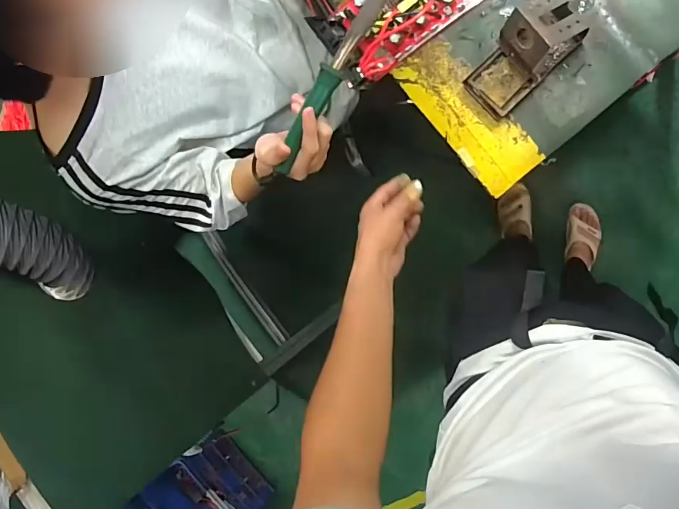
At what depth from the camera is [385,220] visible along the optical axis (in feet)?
1.822

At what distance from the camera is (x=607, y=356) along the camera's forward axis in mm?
411

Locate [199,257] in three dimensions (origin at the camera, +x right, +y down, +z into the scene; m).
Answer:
(-0.476, 0.015, 1.548)

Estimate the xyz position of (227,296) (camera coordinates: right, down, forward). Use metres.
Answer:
(-0.380, 0.142, 1.557)

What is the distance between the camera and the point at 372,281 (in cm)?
53.6

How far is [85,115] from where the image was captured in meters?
0.512

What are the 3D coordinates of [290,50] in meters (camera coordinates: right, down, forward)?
(-0.099, -0.350, 0.771)

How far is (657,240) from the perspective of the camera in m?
1.124

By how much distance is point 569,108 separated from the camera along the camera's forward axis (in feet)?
1.766

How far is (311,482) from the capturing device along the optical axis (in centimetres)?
40.6

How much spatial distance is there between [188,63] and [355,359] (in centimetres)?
47.9

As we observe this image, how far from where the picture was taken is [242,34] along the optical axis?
723mm

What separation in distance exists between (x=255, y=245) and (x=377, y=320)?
3.605 ft

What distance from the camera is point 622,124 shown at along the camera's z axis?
1104mm
